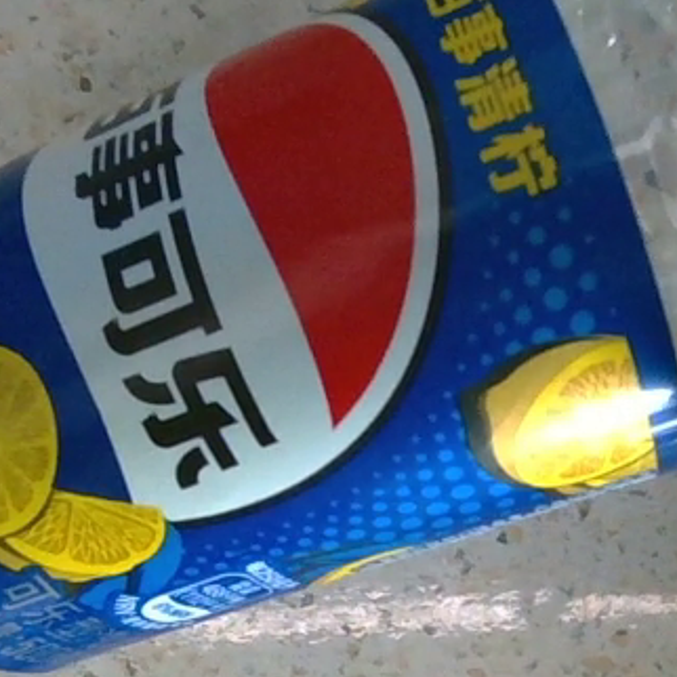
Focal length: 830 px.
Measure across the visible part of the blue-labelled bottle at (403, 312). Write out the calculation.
True size: about 4.8 cm
Opposite edges: (319, 20), (468, 533)
Size in the image = sqrt((468 - 319)^2 + (533 - 20)^2) = 534 px
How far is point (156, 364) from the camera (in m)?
0.07
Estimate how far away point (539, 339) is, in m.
0.07
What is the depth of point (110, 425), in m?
0.07
